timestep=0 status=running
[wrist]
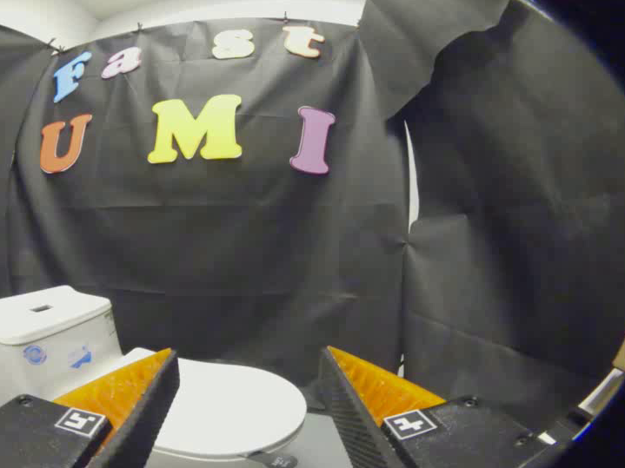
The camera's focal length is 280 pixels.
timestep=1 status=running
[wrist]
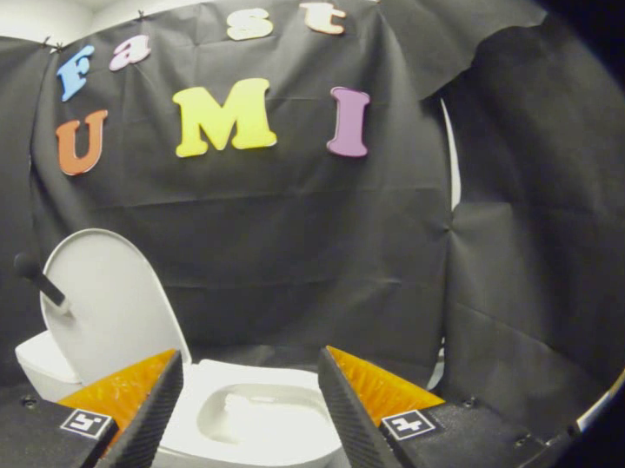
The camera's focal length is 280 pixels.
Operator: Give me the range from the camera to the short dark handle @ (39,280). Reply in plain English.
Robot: 0.260 m.
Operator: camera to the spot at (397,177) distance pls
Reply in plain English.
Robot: About 0.969 m from the camera.
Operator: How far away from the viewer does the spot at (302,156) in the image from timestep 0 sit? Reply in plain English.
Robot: Somewhere near 1.044 m.
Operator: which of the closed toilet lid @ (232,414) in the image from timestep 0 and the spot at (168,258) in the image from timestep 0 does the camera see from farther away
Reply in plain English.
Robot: The spot at (168,258) in the image from timestep 0, I'd say.
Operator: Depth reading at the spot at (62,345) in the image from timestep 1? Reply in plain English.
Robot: Roughly 0.277 m.
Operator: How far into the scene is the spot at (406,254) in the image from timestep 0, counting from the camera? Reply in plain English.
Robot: Approximately 0.920 m.
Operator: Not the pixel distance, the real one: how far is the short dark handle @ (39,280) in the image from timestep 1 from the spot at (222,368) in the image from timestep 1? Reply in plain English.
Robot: My estimate is 0.480 m.
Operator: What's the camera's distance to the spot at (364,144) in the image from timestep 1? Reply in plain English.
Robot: 0.994 m from the camera.
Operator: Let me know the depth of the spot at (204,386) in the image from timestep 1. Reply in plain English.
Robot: The depth is 0.492 m.
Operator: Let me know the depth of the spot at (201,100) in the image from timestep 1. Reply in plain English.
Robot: That's 0.926 m.
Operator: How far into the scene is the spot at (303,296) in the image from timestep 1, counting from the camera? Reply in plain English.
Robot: Its depth is about 1.135 m.
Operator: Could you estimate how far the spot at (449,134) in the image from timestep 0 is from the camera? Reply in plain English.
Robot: It's roughly 0.717 m from the lens.
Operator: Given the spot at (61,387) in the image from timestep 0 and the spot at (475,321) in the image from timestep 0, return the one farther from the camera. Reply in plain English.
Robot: That would be the spot at (475,321) in the image from timestep 0.
